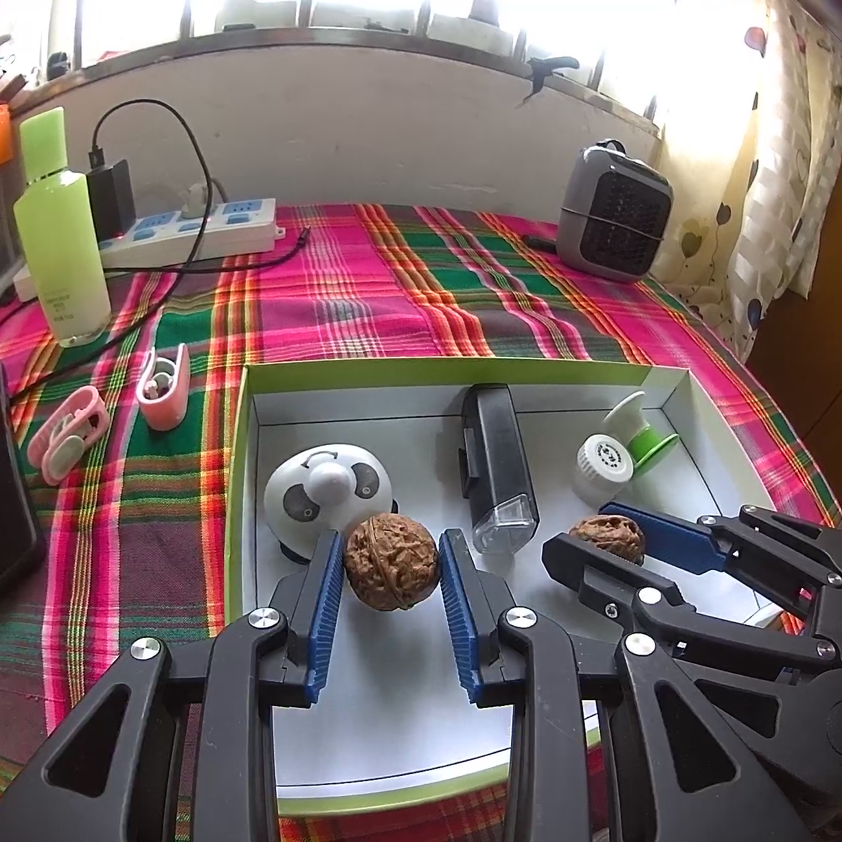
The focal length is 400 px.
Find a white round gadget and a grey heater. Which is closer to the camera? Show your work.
White round gadget: pixel (330, 486), depth ≈ 12.9 cm
Grey heater: pixel (618, 200), depth ≈ 27.6 cm
Comparison: 12.9 < 27.6
Answer: white round gadget
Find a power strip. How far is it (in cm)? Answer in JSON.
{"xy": [236, 226], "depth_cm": 26.3}
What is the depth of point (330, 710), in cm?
10.2
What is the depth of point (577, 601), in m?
0.134
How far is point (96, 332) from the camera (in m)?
0.200
